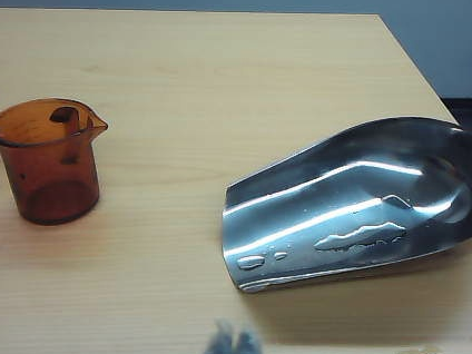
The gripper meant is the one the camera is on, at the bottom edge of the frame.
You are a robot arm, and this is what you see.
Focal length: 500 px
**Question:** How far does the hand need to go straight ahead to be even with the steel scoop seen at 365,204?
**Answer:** 17.4 cm

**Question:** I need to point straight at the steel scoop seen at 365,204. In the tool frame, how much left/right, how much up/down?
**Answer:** Right: 5.4 cm, down: 10.3 cm

